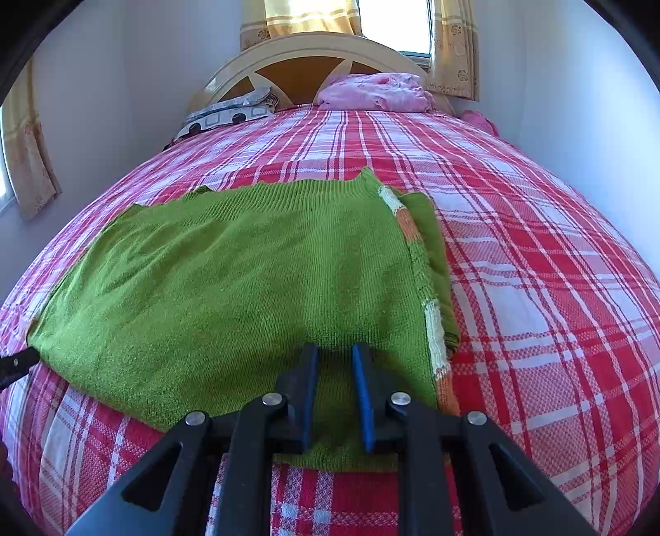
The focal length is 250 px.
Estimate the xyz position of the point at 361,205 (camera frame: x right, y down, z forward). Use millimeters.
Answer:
(25, -65, 202)

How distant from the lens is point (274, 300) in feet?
0.450

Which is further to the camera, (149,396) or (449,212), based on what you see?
(449,212)

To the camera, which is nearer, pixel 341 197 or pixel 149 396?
pixel 149 396

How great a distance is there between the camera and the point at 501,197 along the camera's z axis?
0.849 ft

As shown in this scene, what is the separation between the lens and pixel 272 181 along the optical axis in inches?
12.63

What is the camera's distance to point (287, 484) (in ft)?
0.261

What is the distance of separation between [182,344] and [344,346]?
0.086 metres

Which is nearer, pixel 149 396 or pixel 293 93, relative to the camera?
pixel 149 396

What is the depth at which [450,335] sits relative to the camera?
11.0 cm

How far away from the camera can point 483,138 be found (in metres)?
0.544

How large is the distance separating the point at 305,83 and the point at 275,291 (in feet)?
5.286

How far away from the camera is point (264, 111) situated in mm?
1091

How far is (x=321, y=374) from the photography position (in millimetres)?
109

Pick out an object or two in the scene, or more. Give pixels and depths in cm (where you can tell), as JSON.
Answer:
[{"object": "crumpled pink cloth", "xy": [375, 93], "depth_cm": 91.3}, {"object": "patterned pillow", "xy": [227, 114], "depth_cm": 106.5}, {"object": "sweater", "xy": [248, 272], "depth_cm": 15.7}, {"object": "wooden headboard", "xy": [305, 58]}, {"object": "bedspread", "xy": [557, 256]}]

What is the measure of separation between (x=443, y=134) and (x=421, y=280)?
0.616 m

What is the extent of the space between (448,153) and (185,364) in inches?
18.62

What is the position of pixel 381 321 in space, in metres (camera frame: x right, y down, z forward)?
(0.024, 0.018, 0.119)
